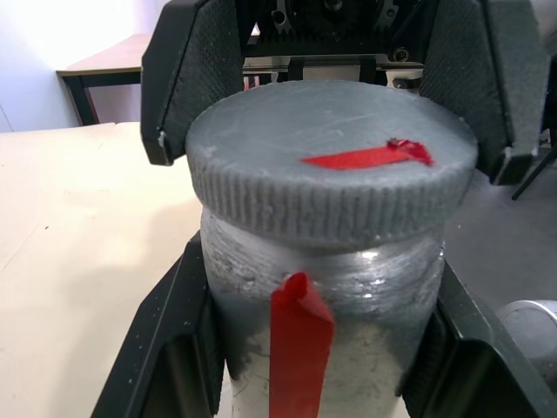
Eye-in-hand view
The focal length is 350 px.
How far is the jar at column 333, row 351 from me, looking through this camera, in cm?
6cm

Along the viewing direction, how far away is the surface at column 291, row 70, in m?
0.11m

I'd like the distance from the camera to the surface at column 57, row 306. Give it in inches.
11in

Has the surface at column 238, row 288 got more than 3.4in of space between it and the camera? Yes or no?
No

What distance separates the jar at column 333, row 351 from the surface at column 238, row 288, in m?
0.02m

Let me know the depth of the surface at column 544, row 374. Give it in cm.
30cm

